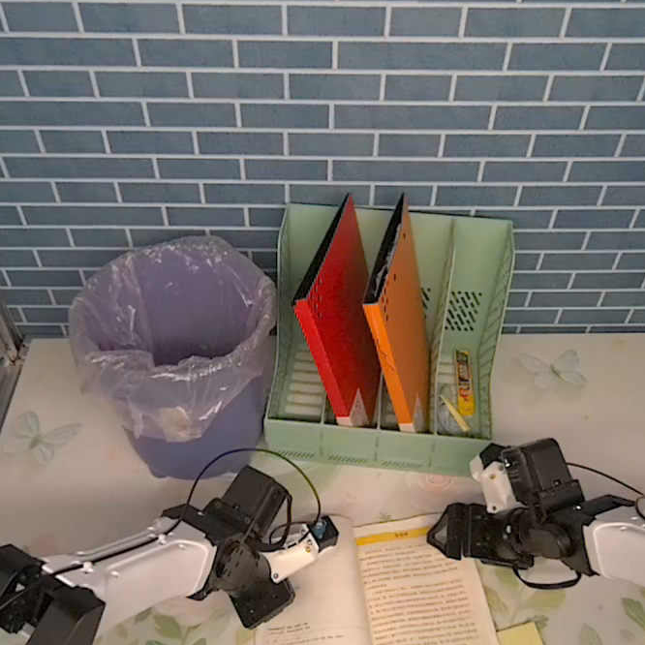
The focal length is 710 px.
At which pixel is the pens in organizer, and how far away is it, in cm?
(465, 405), 112.8 cm
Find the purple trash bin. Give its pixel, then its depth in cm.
(172, 339), 104.0 cm
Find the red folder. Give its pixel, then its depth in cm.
(336, 310), 87.3 cm
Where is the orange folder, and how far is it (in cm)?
(392, 299), 87.9 cm
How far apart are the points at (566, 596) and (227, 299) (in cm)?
60.4
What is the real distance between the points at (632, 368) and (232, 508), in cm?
79.9
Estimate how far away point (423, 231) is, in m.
1.047
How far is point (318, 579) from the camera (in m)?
0.920
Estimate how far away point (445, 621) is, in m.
0.899
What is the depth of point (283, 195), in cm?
105.0
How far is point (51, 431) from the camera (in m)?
1.106
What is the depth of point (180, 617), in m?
0.920
